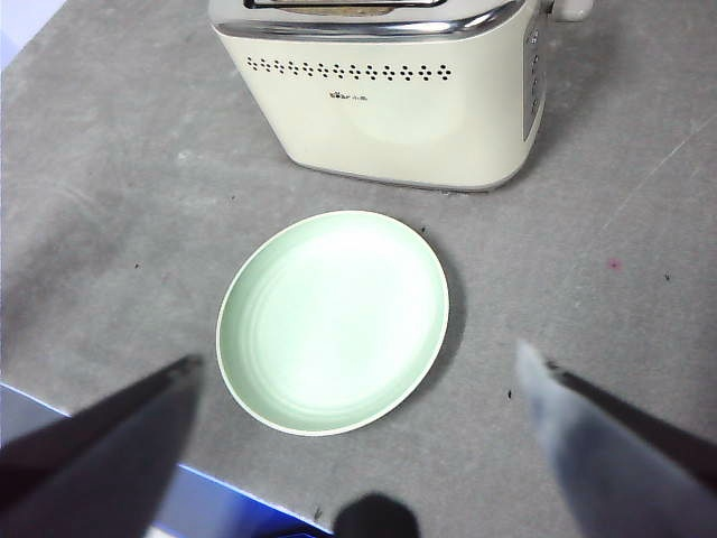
Input: what is distance of the pale mint-green plate to the camera
Use millimeters.
Output: Around 434 mm
Input: Length of the straight line joining the toaster at [411, 92] and the pale mint-green plate at [332, 324] in millimeters?
Output: Around 198 mm
Input: What would you say the width of the pale mint-green plate is in millimeters?
Output: Around 198 mm
